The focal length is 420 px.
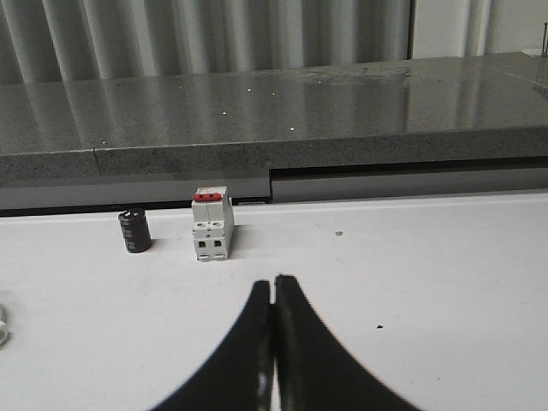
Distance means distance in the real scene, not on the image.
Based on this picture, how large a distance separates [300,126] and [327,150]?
0.069 m

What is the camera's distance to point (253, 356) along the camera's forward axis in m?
0.076

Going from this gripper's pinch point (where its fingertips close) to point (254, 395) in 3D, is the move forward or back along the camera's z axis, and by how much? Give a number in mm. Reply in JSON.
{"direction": "back", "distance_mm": 52}

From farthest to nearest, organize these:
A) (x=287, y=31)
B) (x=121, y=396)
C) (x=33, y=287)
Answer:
(x=287, y=31) → (x=33, y=287) → (x=121, y=396)

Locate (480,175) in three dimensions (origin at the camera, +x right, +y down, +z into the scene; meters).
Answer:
(0.286, -0.027, 0.580)

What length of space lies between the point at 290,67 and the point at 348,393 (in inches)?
41.58

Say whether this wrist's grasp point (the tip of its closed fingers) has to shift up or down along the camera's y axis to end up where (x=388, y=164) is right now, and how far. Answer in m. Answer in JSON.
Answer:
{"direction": "up", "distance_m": 0.075}

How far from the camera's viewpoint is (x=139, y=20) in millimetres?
1029

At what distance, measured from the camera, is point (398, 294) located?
0.403 m

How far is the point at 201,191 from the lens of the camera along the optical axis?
1.600ft

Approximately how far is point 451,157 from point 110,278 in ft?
1.435

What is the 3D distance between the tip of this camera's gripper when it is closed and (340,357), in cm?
4.2

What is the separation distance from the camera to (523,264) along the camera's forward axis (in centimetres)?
43.4

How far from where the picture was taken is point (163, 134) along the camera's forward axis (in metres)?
0.601

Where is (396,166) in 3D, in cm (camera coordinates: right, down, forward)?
(17.6, -4.1, 59.2)

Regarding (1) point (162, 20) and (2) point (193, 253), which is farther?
(1) point (162, 20)

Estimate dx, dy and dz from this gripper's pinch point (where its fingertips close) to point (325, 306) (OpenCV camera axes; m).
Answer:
(0.048, 0.072, 0.278)

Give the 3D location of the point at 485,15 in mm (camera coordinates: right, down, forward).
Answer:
(508, -425, 1006)

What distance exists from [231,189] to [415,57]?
0.705 metres

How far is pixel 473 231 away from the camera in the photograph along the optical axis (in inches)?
19.55

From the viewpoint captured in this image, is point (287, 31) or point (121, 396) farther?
point (287, 31)

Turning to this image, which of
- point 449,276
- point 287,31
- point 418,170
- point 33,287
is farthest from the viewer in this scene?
point 287,31

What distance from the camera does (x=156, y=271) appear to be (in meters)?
0.470

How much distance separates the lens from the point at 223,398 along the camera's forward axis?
6.3cm

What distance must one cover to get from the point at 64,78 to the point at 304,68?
61.6 centimetres

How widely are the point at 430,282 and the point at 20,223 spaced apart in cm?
54.0
